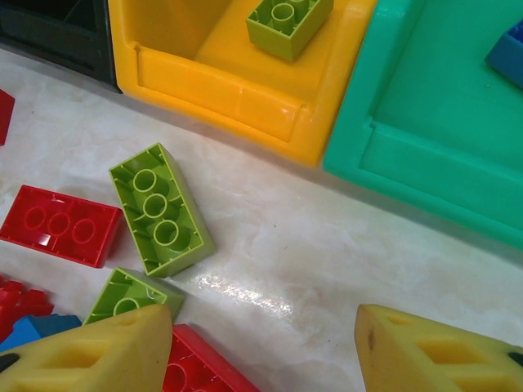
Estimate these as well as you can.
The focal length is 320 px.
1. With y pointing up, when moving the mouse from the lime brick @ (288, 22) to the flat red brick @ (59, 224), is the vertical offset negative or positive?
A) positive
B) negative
B)
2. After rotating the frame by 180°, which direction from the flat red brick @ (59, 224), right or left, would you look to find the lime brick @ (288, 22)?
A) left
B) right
A)
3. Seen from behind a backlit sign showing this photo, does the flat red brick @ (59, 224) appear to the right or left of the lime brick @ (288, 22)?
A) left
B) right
B)
